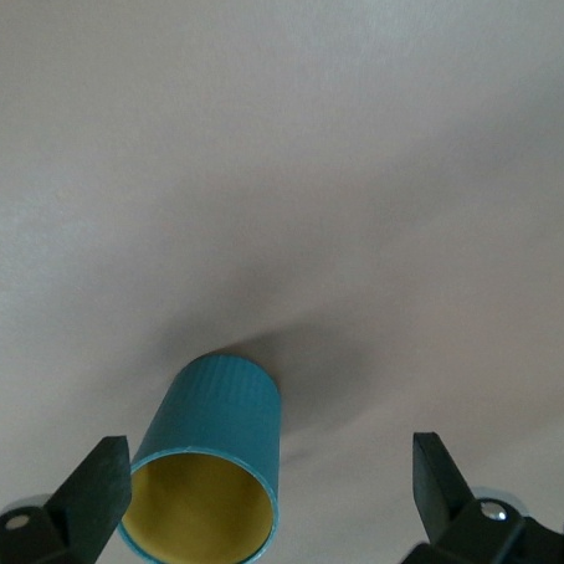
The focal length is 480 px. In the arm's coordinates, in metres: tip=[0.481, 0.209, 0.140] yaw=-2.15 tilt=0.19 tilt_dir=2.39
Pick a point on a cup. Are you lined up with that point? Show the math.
Cup: at (208, 465)
Going straight down, the gripper lands at: (290, 298)
Offset right in the picture ≈ -0.049 m
Offset up in the picture ≈ -0.090 m
Picture right, in the arm's axes = (cos(yaw), sin(yaw)) = (cos(-2.15), sin(-2.15)) = (-0.547, -0.837)
Picture up, in the arm's axes = (-sin(yaw), cos(yaw)) = (0.837, -0.547)
Move = offset right × picture right + offset up × picture up = -0.049 × (-0.547, -0.837) + (-0.090) × (0.837, -0.547) = (-0.049, 0.090) m
Goal = tip + move = (0.481, 0.209) + (-0.049, 0.090) = (0.432, 0.299) m
Distance to move = √((-0.049)² + 0.090²) = 0.102 m
Lined up (within 0.02 m)? 0.102 ≥ 0.02, so no
